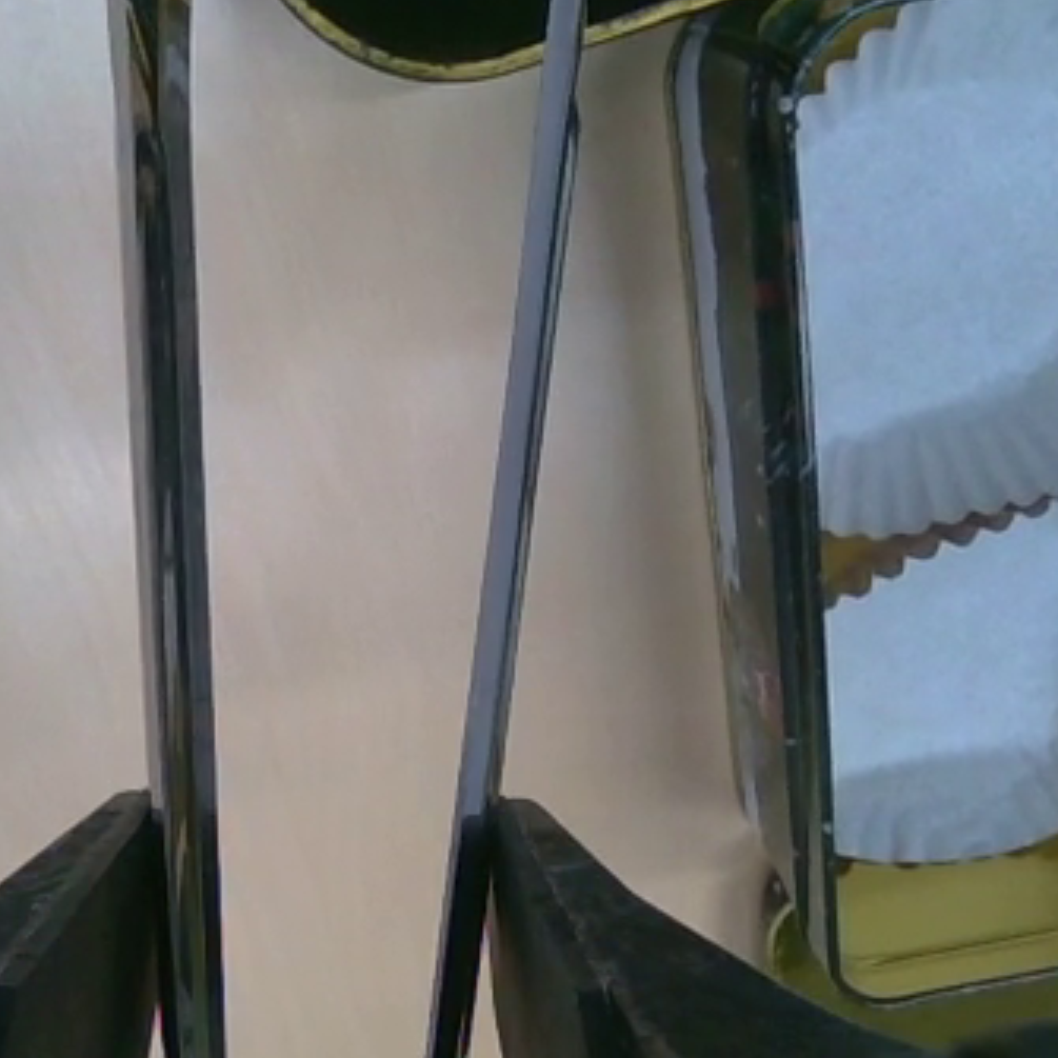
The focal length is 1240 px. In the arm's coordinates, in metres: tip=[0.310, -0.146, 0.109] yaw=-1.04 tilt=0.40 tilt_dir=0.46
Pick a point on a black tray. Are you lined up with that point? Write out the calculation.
Black tray: pixel (418, 7)
Going straight down, the gripper lands at: (327, 532)
Offset right in the picture ≈ 0.015 m
Offset up in the picture ≈ 0.087 m
Picture right, in the arm's axes = (cos(yaw), sin(yaw)) = (cos(-1.04), sin(-1.04)) = (0.506, -0.862)
Picture up, in the arm's axes = (-sin(yaw), cos(yaw)) = (0.862, 0.506)
Move = offset right · picture right + offset up · picture up = 0.015 · (0.506, -0.862) + 0.087 · (0.862, 0.506) = (0.083, 0.031) m
New position = tip + move = (0.310, -0.146) + (0.083, 0.031) = (0.393, -0.115) m
Length of the move = √(0.083² + 0.031²) = 0.089 m
Lined up (within 0.02 m)? 0.089 ≥ 0.02, so no
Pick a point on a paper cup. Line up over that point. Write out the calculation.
Paper cup: pixel (1009, 680)
Going straight down, the gripper lands at: (327, 532)
Offset right in the picture ≈ 0.131 m
Offset up in the picture ≈ -0.027 m
Picture right, in the arm's axes = (cos(yaw), sin(yaw)) = (cos(-1.04), sin(-1.04)) = (0.506, -0.862)
Picture up, in the arm's axes = (-sin(yaw), cos(yaw)) = (0.862, 0.506)
Move = offset right · picture right + offset up · picture up = 0.131 · (0.506, -0.862) + (-0.027) · (0.862, 0.506) = (0.043, -0.127) m
New position = tip + move = (0.310, -0.146) + (0.043, -0.127) = (0.353, -0.273) m
Length of the move = √(0.043² + (-0.127)²) = 0.134 m
Already lined up (within 0.02 m)? 0.134 ≥ 0.02, so no
